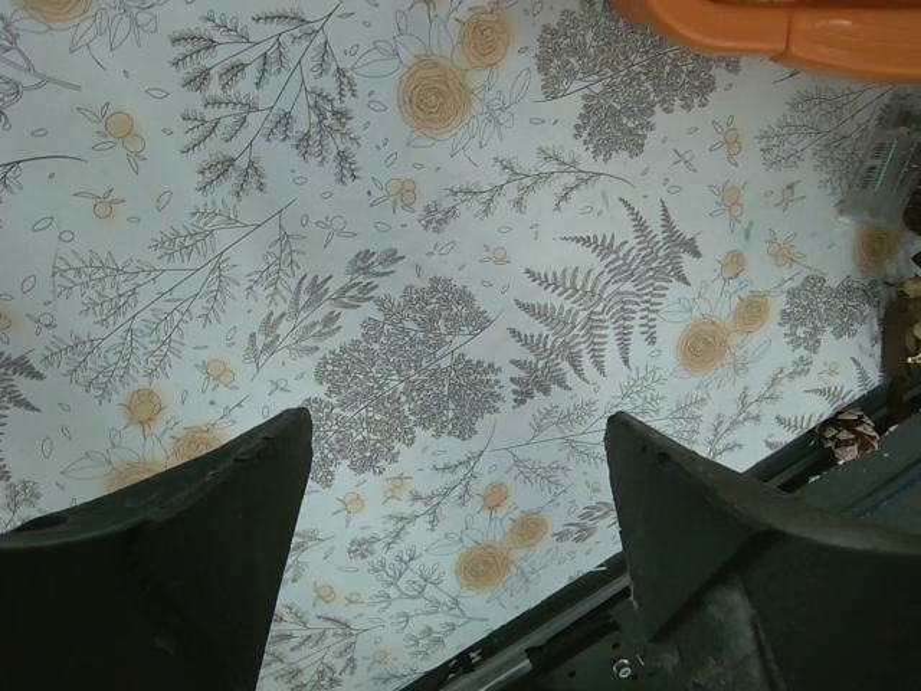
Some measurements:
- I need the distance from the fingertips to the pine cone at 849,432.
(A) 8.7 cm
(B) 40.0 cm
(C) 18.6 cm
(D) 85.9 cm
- B
